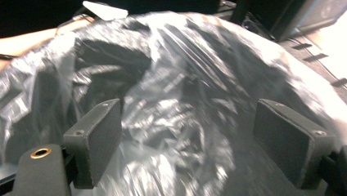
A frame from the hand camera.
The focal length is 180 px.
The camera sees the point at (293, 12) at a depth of 3.9ft.
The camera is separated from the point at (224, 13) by 5.1ft.
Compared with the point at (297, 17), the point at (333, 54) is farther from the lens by 0.7ft.
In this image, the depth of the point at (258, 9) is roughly 4.5ft.
